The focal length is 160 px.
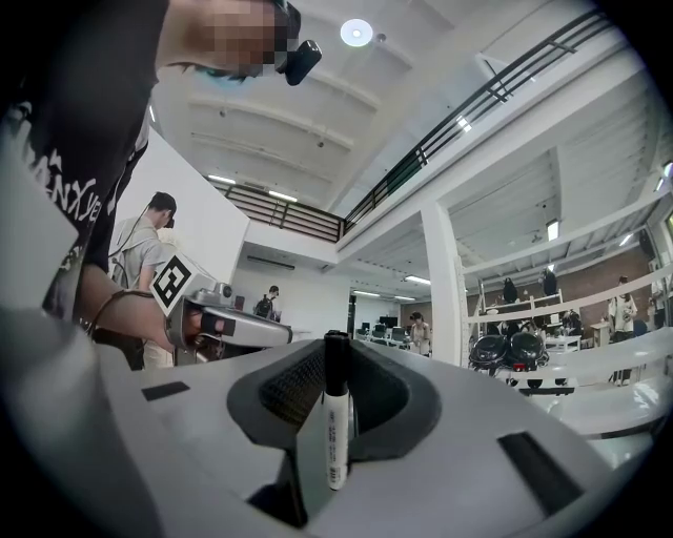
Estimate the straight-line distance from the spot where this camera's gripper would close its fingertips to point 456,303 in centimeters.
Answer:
150.4

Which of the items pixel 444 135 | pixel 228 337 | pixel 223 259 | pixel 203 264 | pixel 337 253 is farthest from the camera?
pixel 337 253

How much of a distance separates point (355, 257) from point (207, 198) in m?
2.662

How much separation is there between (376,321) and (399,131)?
558.6cm

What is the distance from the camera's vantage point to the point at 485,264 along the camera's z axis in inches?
40.48

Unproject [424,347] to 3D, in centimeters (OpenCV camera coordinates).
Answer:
(164.4, 152.8, 260.8)

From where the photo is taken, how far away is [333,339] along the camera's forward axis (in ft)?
0.341

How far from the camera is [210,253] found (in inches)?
49.55

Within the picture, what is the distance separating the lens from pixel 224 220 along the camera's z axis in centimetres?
140.8

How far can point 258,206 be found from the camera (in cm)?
327.4

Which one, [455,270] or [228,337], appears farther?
[455,270]

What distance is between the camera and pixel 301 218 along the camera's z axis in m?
3.613

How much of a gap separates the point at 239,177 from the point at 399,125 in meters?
5.856

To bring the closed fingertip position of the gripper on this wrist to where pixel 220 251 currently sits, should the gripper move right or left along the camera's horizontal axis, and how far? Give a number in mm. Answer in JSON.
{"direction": "left", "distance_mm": 1120}

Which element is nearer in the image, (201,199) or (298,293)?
(201,199)

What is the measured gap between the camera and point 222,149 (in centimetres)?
409.4

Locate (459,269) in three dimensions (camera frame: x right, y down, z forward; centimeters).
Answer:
(110.8, 2.5, 124.5)

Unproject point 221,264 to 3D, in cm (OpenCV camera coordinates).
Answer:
(-110.1, -2.4, 131.5)

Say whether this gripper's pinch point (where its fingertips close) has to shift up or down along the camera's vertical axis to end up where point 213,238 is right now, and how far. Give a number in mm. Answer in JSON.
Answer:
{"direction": "up", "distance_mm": 333}

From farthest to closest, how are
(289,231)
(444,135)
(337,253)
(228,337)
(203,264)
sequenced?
(337,253), (289,231), (444,135), (203,264), (228,337)

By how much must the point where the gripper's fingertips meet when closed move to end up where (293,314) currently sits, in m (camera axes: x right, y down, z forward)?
(-1.140, 1.212, 3.905)

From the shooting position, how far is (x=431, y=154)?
178.1cm

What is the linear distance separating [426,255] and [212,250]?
3.726 m

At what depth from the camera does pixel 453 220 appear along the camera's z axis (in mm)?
2053

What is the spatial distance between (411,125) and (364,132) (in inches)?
56.08

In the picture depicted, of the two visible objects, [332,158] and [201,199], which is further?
[332,158]

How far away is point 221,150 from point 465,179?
6920 mm
